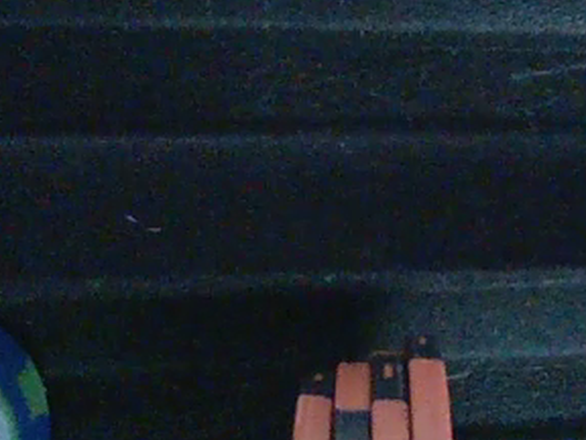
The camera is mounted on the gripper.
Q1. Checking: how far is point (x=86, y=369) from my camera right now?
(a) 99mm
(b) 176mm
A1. (a)

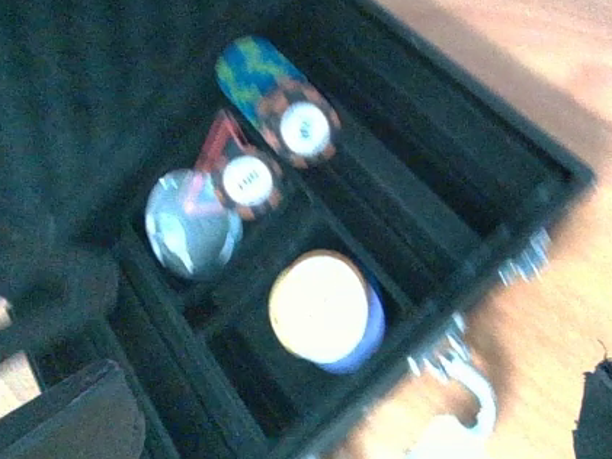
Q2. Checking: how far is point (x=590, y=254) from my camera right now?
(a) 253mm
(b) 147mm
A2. (a)

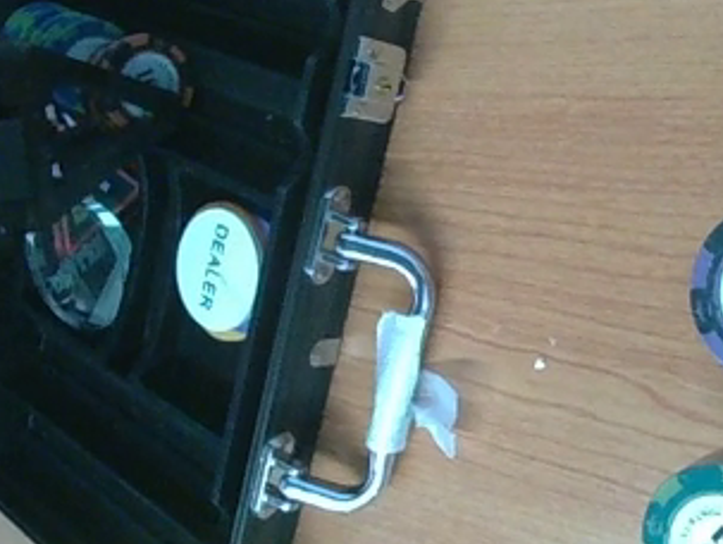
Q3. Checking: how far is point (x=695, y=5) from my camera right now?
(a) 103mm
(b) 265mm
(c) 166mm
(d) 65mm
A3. (b)

